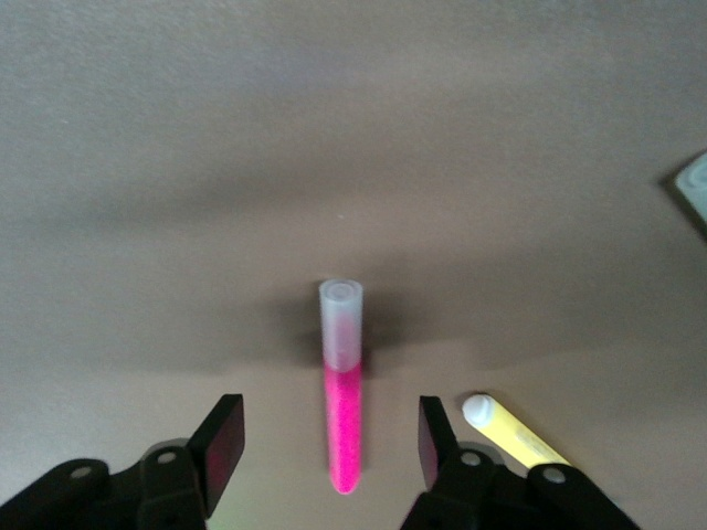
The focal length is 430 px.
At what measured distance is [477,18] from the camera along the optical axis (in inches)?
4.37

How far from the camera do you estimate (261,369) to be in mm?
191

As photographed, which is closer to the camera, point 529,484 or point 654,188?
point 529,484

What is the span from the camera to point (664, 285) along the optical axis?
0.515 ft

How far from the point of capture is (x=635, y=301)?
0.531 feet

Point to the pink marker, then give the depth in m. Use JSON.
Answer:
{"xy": [343, 425], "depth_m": 0.194}

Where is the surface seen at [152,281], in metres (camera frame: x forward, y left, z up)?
(0.165, 0.079, -0.004)

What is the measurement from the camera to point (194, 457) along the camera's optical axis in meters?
0.118

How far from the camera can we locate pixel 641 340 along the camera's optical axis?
0.566 feet

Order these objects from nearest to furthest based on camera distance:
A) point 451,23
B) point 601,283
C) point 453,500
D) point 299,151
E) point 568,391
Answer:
point 453,500, point 451,23, point 299,151, point 601,283, point 568,391

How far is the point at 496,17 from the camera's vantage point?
11.1 centimetres

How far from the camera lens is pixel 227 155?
0.443 ft

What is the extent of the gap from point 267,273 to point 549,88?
0.110 meters

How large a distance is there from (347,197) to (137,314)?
10.2 cm

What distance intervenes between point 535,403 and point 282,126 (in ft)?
0.538

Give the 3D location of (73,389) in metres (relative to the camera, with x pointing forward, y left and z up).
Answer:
(0.204, 0.136, -0.058)

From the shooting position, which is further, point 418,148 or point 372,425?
point 372,425

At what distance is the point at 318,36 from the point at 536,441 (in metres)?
0.195
